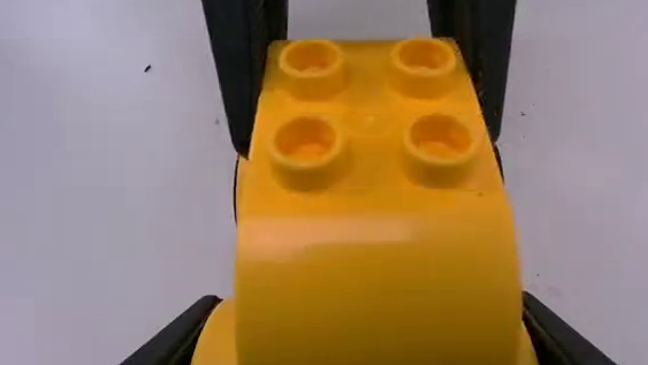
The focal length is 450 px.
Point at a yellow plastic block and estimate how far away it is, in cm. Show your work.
Location: (380, 294)
Opposite edges: (238, 227), (511, 218)
Size in pixels = sqrt((511 - 238)**2 + (227 - 218)**2) = 273 px
Physical size ~ 3.3 cm
Depth = focal length * physical size / size in pixels = 450 * 3.3 / 273 = 5.4 cm
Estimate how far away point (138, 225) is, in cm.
12.3
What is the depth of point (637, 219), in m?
0.124
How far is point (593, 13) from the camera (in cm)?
18.6
